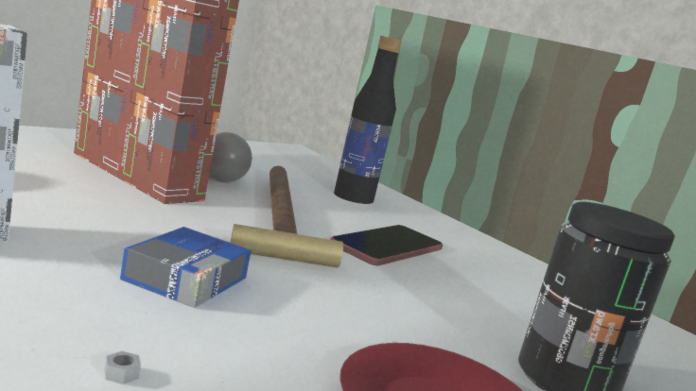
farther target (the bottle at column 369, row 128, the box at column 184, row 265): bottle
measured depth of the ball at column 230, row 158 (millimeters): 847
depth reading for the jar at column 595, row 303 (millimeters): 476
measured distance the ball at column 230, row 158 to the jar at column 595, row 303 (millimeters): 514
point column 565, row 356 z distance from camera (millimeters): 491
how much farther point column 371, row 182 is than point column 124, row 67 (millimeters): 157
